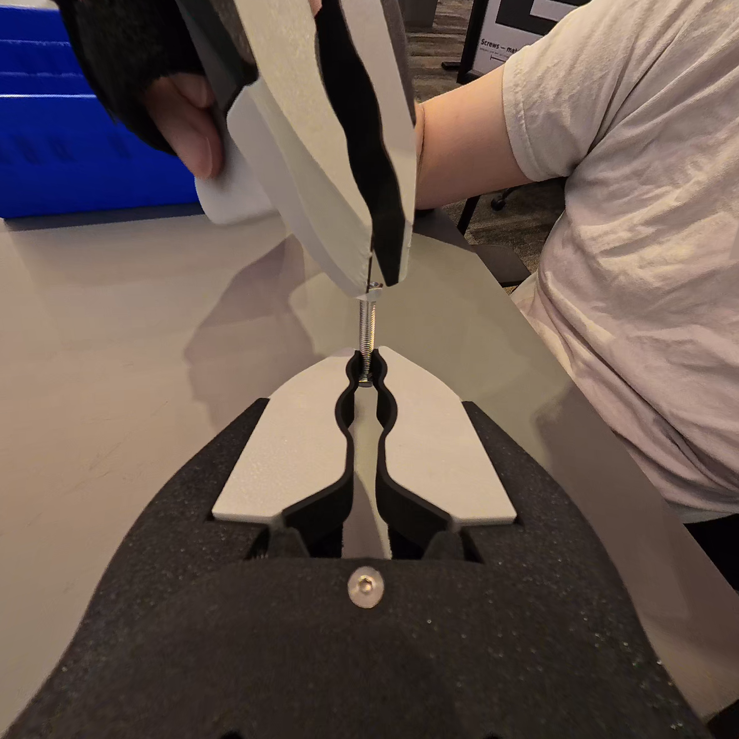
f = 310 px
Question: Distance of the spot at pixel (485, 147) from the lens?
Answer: about 296 millimeters

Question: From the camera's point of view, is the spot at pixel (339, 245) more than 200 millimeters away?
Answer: no

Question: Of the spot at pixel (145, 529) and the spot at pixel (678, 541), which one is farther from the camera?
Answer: the spot at pixel (678, 541)

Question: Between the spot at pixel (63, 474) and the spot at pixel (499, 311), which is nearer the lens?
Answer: the spot at pixel (63, 474)

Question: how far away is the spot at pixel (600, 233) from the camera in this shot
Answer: about 280 millimeters

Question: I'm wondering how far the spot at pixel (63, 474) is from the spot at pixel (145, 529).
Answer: about 215 millimeters

